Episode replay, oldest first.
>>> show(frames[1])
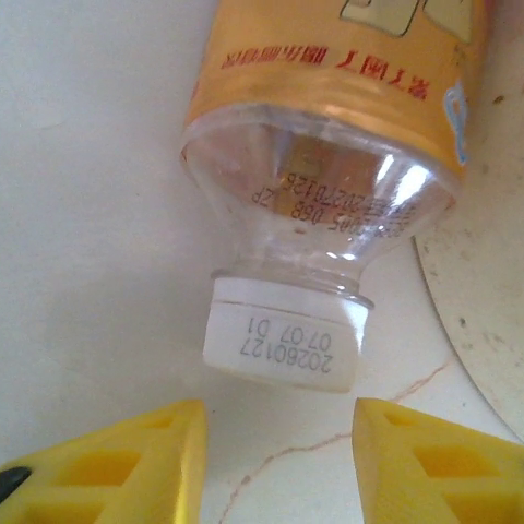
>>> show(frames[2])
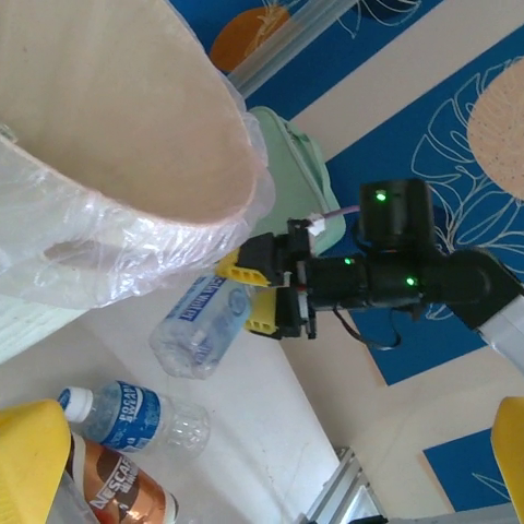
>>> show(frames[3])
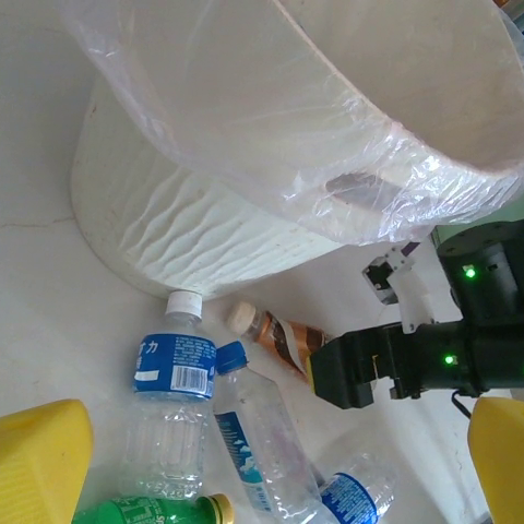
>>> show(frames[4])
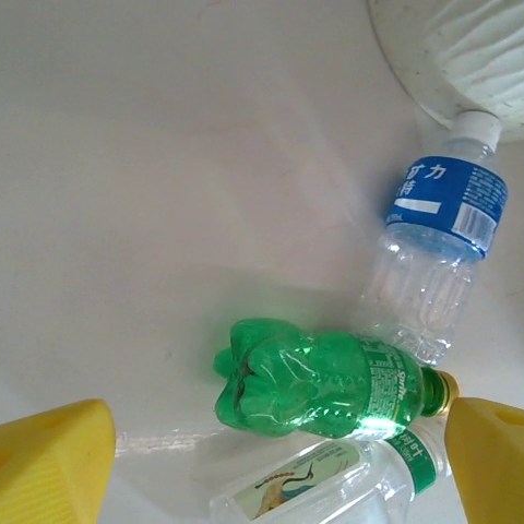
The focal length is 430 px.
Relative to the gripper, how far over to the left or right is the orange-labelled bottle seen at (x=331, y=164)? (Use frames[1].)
right: 8 millimeters
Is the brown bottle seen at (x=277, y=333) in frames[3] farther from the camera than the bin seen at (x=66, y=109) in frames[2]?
yes
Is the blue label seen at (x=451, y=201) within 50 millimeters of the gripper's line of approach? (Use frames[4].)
no
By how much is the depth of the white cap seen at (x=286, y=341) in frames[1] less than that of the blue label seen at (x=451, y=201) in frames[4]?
173 millimeters
